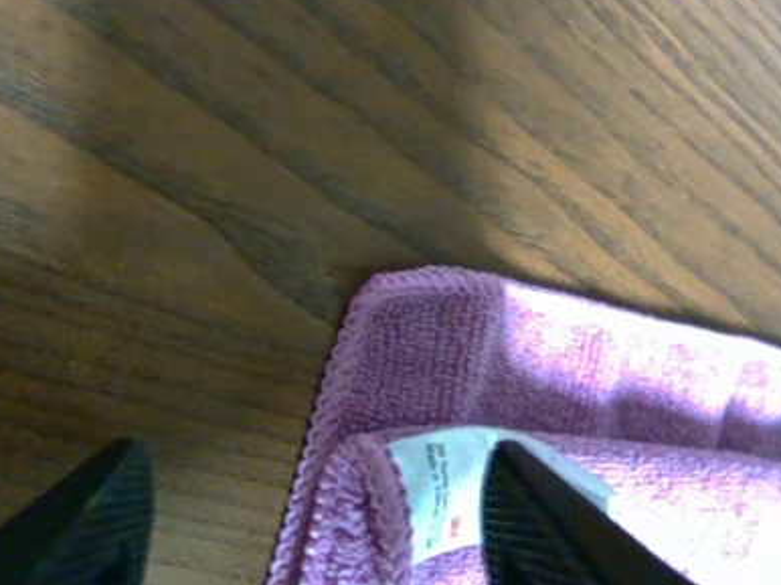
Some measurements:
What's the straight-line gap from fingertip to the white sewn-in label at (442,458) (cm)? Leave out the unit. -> 2.2
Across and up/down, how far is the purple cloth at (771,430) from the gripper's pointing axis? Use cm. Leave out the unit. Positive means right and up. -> [13.1, -5.7]
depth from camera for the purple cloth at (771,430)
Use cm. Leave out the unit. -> 18.4
